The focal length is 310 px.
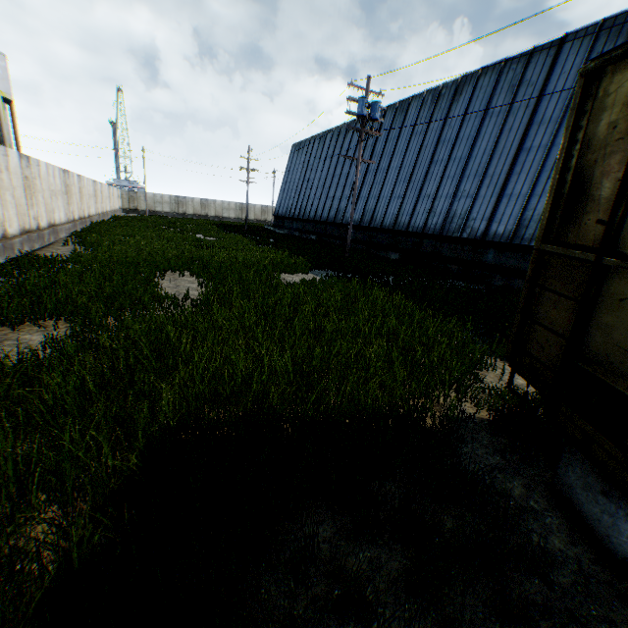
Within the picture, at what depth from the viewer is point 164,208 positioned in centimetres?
5322

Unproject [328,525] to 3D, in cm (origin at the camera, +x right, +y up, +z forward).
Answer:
(12, -182, 271)

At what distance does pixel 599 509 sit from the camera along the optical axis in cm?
284

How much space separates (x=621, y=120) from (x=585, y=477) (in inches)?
126

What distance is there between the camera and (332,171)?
31875mm

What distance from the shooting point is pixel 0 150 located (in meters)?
10.4

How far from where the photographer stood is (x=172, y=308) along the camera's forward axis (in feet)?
25.8

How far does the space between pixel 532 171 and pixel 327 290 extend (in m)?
12.5

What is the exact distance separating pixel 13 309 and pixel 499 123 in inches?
844

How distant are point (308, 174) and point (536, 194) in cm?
2701

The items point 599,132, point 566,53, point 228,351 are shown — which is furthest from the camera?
point 566,53

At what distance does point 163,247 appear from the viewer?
49.1 feet

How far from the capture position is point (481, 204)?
16.8 metres

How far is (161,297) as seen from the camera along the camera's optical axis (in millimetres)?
7949

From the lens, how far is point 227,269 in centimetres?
1227

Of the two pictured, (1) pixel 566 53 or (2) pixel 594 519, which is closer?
(2) pixel 594 519

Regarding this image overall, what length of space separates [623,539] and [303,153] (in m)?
42.6

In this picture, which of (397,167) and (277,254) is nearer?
(277,254)

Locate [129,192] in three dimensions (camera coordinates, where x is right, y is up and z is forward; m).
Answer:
(-29.71, 19.47, 50.44)

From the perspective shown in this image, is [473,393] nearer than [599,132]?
No

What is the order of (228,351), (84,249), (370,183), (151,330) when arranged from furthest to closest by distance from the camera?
(370,183), (84,249), (151,330), (228,351)

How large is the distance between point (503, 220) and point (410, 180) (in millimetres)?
8218

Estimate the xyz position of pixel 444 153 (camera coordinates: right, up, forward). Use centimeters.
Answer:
(817, 1001, 1959)
